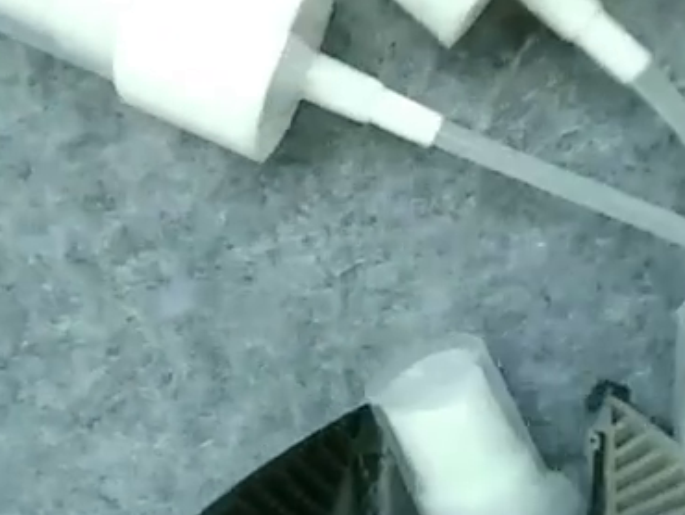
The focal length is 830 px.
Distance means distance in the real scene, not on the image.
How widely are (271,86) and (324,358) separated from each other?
46 millimetres

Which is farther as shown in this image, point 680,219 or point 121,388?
point 121,388

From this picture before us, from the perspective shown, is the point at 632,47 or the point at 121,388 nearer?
the point at 632,47

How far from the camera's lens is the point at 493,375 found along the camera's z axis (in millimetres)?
113

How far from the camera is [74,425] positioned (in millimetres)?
130

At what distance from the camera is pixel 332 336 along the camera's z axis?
0.119m

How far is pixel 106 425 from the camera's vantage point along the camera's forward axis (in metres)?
0.129

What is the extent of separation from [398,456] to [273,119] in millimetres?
49

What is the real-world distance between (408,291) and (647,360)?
0.113 feet

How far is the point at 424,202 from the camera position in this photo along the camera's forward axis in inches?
4.34

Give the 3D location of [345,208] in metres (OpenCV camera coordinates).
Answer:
(0.000, -0.007, 0.112)

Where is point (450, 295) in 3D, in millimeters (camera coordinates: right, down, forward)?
(15, 5, 114)

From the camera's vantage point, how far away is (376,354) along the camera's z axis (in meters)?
0.118

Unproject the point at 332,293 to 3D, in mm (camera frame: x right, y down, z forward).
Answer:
(-1, 5, 116)

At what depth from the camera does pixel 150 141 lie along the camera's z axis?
0.372ft

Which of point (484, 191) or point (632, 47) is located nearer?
point (632, 47)

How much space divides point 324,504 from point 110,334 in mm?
41

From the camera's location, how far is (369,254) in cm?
11.4

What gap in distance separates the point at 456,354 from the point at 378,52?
41 mm

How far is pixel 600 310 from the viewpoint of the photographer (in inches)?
4.39
